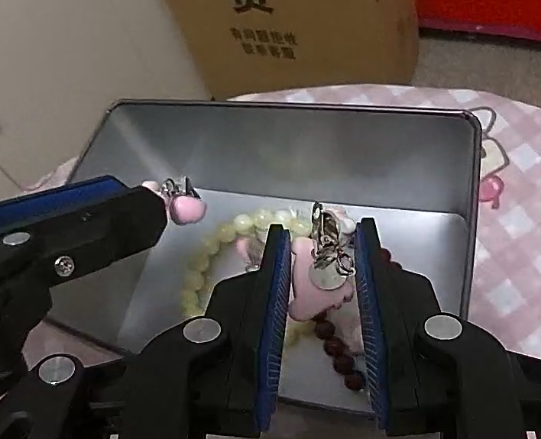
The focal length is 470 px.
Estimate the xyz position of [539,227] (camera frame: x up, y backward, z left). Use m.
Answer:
(-0.008, -0.174, -0.110)

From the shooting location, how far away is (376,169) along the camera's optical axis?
0.173m

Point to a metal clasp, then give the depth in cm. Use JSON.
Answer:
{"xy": [326, 258], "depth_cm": 12.5}

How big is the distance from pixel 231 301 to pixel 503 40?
4.252 ft

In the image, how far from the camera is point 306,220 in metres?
0.204

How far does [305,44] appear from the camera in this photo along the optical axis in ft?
2.837

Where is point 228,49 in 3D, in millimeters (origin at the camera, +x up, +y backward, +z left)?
(362, -968, 94)

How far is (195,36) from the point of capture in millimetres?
978

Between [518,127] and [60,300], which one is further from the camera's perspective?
[518,127]

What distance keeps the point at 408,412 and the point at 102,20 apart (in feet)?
2.951

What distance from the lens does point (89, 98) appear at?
841mm

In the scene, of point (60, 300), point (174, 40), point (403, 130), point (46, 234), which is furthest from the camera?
point (174, 40)

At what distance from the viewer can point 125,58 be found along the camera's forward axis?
0.887m

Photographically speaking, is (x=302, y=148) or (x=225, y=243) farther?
(x=225, y=243)

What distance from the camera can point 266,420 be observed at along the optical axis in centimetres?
7.7

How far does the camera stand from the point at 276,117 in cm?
16.1

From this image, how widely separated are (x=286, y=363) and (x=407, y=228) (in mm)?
74
